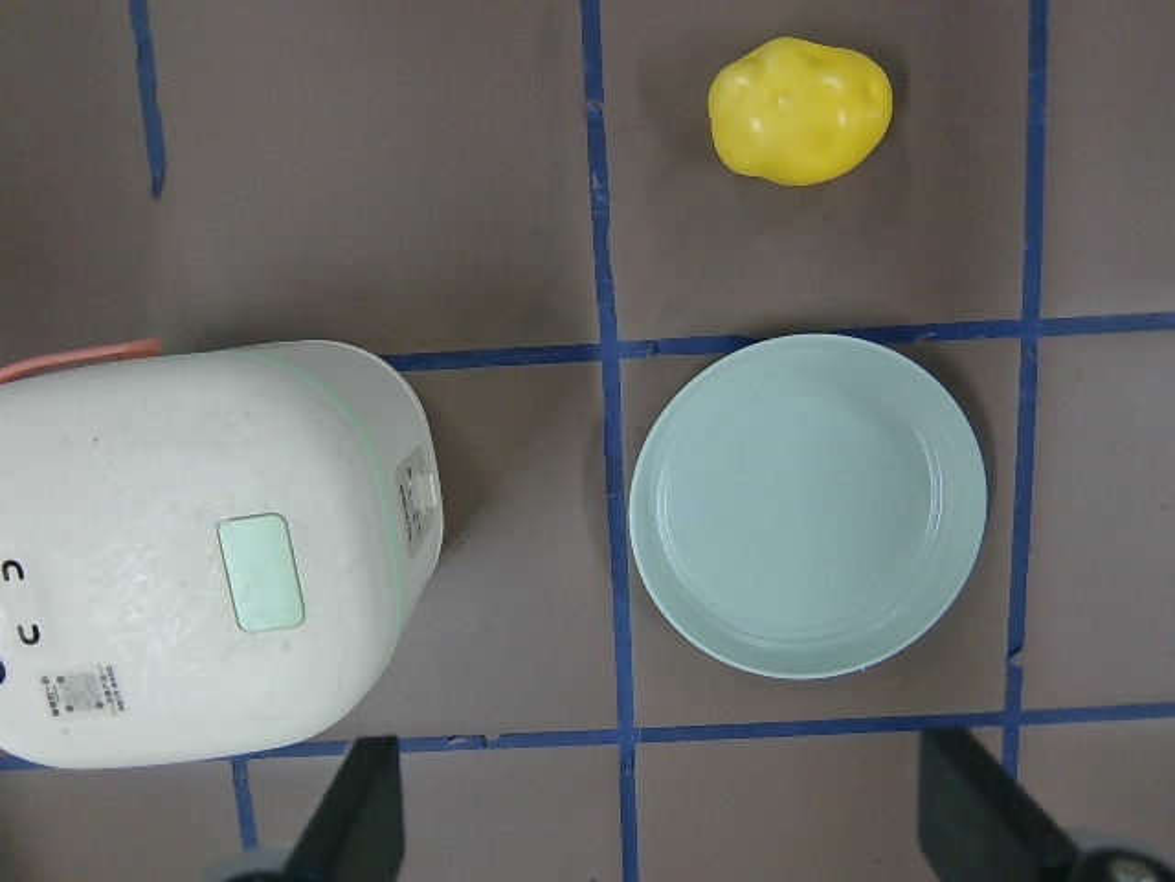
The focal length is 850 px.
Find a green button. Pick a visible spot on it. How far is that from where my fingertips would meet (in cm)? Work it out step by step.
Where the fingertips would meet: at (656, 754), depth: about 16.0 cm
Green button: at (254, 542), depth: about 31.8 cm
Forward = object depth - fingertip depth = 31.8 - 16.0 = 15.8 cm
Right of the fingertips: about -14.0 cm
Down from the fingertips: about -2.0 cm
Total distance = sqrt(forward^2 + right^2 + down^2) = sqrt(15.8^2 + (-14.0)^2 + (-2.0)^2) = 21.2 cm
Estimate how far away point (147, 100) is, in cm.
46.7
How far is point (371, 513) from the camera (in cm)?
33.7
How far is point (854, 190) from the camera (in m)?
0.471
